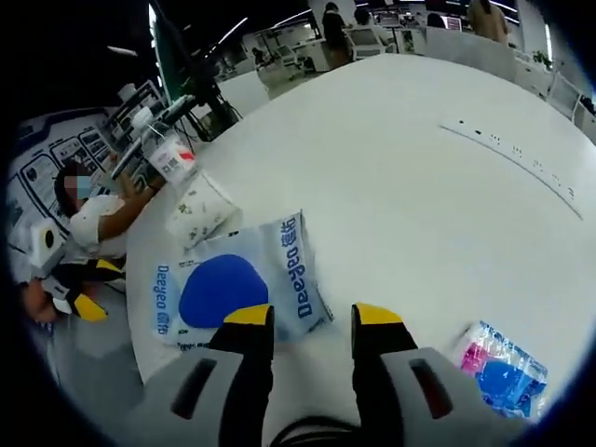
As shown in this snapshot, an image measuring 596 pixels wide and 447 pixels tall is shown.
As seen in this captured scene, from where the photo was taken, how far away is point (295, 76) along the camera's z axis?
11.240 ft

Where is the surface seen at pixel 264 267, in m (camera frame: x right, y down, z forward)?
(-0.035, 0.042, 0.162)

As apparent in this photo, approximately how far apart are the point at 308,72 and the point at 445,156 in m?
4.298

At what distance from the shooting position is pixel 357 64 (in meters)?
0.506

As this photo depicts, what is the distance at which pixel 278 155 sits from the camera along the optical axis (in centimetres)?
26.6

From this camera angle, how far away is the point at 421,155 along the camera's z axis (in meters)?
0.183

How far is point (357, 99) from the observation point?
31.1cm

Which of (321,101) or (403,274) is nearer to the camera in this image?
(403,274)

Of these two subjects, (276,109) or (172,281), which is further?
(276,109)

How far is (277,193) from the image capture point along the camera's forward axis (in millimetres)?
217

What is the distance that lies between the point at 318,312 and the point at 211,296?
103 mm

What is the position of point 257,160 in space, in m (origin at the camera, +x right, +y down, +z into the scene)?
(-0.072, -0.086, 0.277)

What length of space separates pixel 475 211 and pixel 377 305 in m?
0.120

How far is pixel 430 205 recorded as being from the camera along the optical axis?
5.79 inches

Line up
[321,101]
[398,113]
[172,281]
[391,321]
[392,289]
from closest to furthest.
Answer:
[391,321], [392,289], [172,281], [398,113], [321,101]

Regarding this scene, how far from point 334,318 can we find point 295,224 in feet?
0.289

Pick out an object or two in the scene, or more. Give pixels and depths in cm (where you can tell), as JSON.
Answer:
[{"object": "cup", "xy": [200, 212], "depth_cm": 19.6}, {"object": "person", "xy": [84, 223]}, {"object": "wipe pack", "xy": [233, 284], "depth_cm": 16.1}]

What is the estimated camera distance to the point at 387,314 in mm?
87
